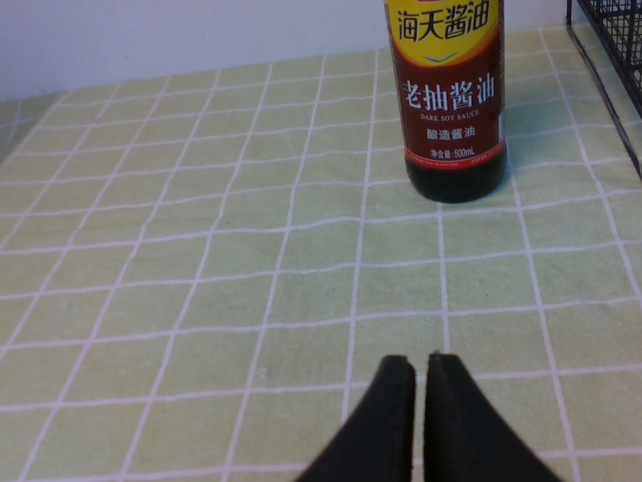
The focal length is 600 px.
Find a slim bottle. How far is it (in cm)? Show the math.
Position in the image: (451, 101)
Opposite edges: (398, 101), (504, 99)
Span in pixels = √((504 − 398)² + (101 − 99)²) = 106 px
Real span ≈ 5.8 cm
Depth = focal length × real span / span in pixels = 600 × 5.8 / 106 = 32.8 cm
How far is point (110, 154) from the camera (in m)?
0.455
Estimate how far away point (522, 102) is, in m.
0.448
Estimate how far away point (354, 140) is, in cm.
43.6
